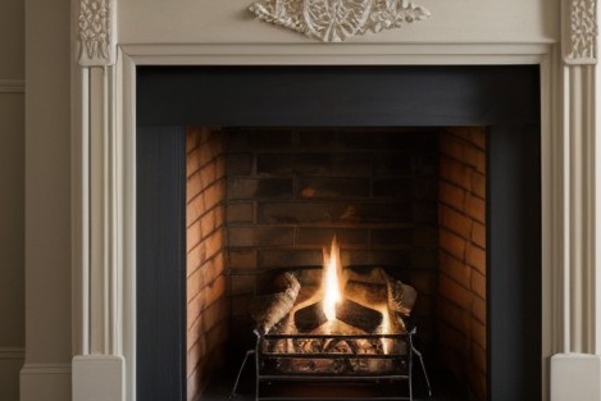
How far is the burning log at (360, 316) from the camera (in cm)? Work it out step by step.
Edge pixels: (338, 309), (380, 325)
True size ≈ 15.2 cm
Size in pixels = √((380 − 338)² + (325 − 309)²) = 45 px
Focal length ≈ 1200 px
Depth = focal length × true size / size in pixels = 1200 × 15.2 / 45 = 405.3 cm
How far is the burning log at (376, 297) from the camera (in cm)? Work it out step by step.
Edge pixels: (343, 297), (417, 297)
True size ≈ 25.6 cm
Size in pixels = 417 − 343 = 74 px
Depth = focal length × true size / size in pixels = 1200 × 25.6 / 74 = 415.1 cm
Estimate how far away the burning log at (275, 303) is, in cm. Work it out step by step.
Edge pixels: (295, 273), (261, 334)
True size ≈ 23.8 cm
Size in pixels = √((295 − 261)² + (334 − 273)²) = 70 px
Depth = focal length × true size / size in pixels = 1200 × 23.8 / 70 = 408.0 cm
